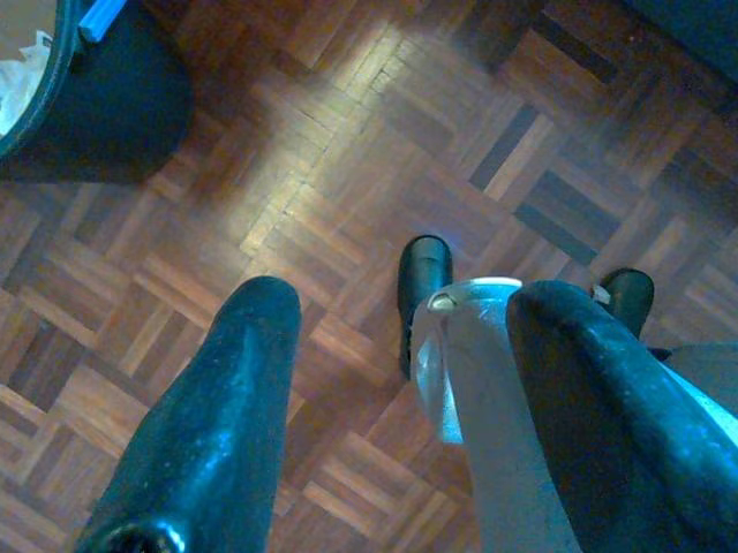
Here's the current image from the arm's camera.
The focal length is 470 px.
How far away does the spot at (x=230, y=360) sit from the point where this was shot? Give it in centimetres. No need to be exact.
7
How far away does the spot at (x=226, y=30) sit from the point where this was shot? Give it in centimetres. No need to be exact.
60
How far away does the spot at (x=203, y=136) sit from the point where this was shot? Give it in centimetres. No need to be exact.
63
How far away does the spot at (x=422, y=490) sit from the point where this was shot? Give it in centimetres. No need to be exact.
69
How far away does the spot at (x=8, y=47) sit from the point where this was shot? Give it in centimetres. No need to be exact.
47
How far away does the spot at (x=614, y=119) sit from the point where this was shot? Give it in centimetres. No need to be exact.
60
